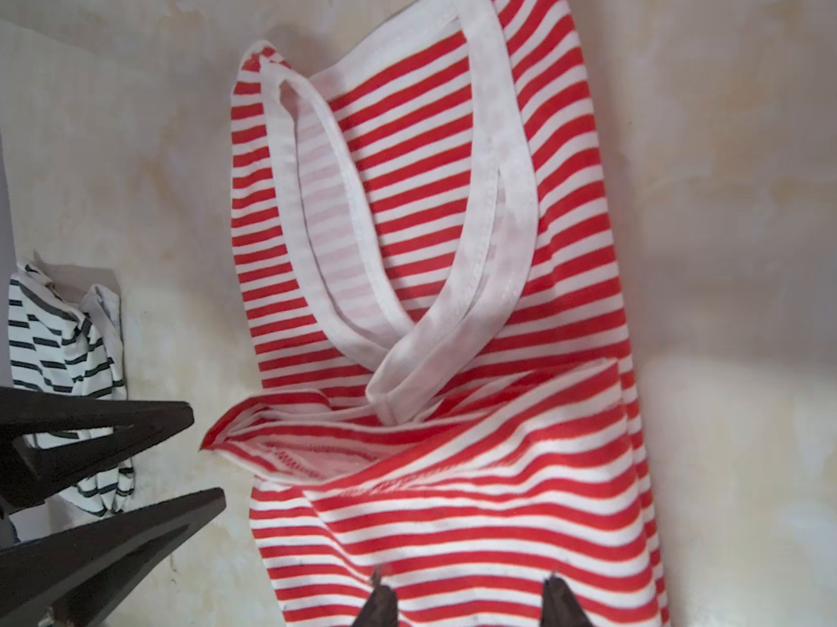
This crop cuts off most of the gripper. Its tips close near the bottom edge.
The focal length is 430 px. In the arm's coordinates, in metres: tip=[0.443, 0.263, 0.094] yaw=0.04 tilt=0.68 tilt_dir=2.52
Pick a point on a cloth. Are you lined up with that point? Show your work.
Cloth: at (440, 436)
Spot straight below the gripper: (557, 513)
Gap right in the picture ≈ -0.039 m
Gap up in the picture ≈ 0.022 m
Picture right, in the arm's axes = (cos(yaw), sin(yaw)) = (cos(0.04), sin(0.04)) = (0.999, 0.040)
Picture up, in the arm's axes = (-sin(yaw), cos(yaw)) = (-0.040, 0.999)
Move = gap right * picture right + gap up * picture up = -0.039 * (0.999, 0.040) + 0.022 * (-0.040, 0.999) = (-0.040, 0.020) m
Goal = tip + move = (0.443, 0.263) + (-0.040, 0.020) = (0.403, 0.283) m
Distance to move = sqrt((-0.040)^2 + 0.020^2) = 0.045 m
Lined up (within 0.02 m)? 0.045 >= 0.02, so no
